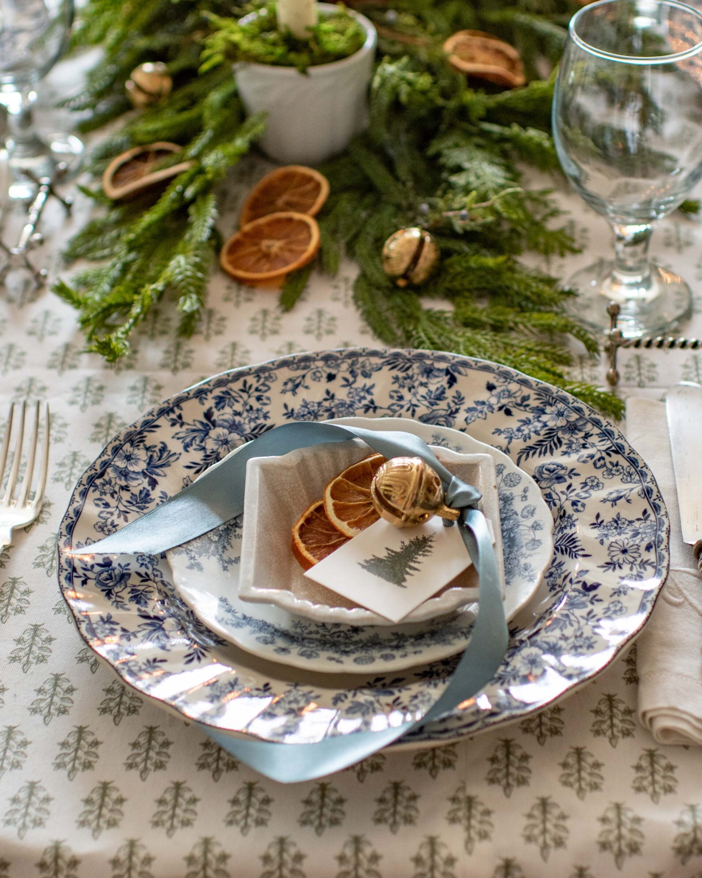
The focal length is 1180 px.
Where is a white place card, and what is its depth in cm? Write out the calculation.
Pixel: (394, 566)
Edge pixels: (308, 577), (492, 538)
Apparent span = √((492 - 308)² + (577 - 538)²) = 188 px
Real span ≈ 7.5 cm
Depth = focal length · real span / apparent span = 1180 · 7.5 / 188 = 47.1 cm
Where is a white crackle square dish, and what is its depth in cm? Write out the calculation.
Pixel: (305, 488)
Edge pixels: (241, 536), (499, 525)
Apparent span = √((499 - 241)² + (536 - 525)²) = 258 px
Real span ≈ 10.8 cm
Depth = focal length · real span / apparent span = 1180 · 10.8 / 258 = 49.4 cm
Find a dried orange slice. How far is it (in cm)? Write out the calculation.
Pixel: (270, 248)
Edge pixels: (223, 268), (319, 227)
Apparent span = √((319 - 223)² + (268 - 227)²) = 104 px
Real span ≈ 6.5 cm
Depth = focal length · real span / apparent span = 1180 · 6.5 / 104 = 73.8 cm
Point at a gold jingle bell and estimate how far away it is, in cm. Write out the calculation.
Pixel: (409, 492)
Edge pixels: (373, 477), (459, 516)
Apparent span = √((459 - 373)² + (516 - 477)²) = 94 px
Real span ≈ 3.8 cm
Depth = focal length · real span / apparent span = 1180 · 3.8 / 94 = 47.7 cm
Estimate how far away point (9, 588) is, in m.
0.533
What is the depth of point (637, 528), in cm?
49.1
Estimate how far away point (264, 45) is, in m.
0.758
